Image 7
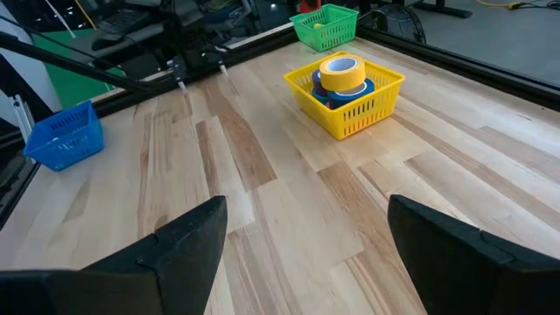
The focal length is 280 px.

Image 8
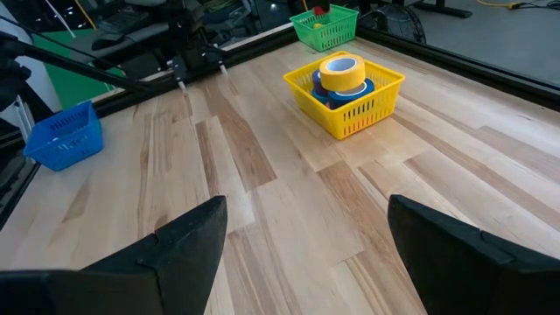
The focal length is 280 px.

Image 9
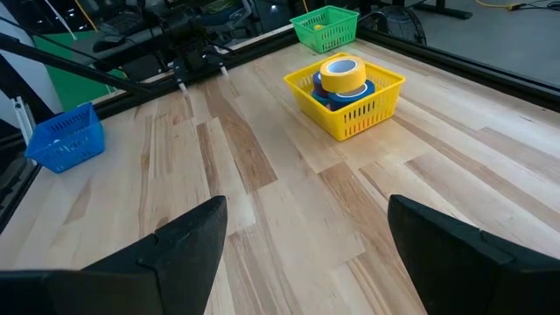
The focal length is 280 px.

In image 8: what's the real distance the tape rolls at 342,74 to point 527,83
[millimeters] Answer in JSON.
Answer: {"result_mm": 227}
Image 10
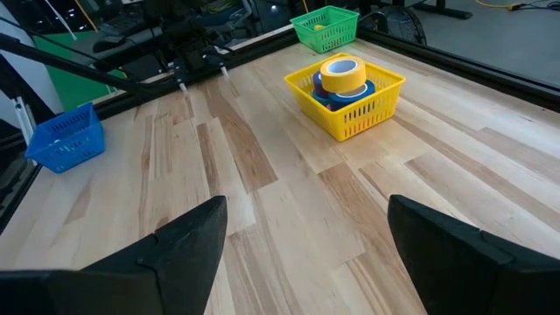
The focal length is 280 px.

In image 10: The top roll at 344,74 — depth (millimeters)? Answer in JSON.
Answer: {"result_mm": 361}
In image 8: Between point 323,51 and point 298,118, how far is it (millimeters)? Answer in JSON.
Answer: {"result_mm": 264}
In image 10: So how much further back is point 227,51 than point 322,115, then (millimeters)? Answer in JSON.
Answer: {"result_mm": 383}
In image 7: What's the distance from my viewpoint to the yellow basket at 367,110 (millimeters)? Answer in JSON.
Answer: {"result_mm": 362}
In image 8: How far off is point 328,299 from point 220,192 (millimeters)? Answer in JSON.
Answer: {"result_mm": 192}
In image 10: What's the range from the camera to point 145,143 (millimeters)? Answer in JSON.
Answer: {"result_mm": 526}
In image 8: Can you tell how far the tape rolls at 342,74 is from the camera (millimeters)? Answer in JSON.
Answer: {"result_mm": 361}
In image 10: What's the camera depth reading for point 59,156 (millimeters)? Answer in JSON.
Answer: {"result_mm": 510}
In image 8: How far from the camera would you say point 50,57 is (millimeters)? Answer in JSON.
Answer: {"result_mm": 574}
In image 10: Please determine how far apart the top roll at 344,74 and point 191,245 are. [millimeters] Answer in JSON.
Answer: {"result_mm": 330}
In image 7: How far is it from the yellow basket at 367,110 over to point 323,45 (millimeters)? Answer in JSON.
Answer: {"result_mm": 323}
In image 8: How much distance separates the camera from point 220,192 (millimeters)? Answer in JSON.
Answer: {"result_mm": 363}
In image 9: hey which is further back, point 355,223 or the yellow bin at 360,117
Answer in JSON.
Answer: {"result": "yellow bin at 360,117"}
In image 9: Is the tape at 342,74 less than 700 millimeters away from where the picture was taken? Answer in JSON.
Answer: {"result": true}
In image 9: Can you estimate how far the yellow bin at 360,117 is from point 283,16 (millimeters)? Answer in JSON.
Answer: {"result_mm": 3463}
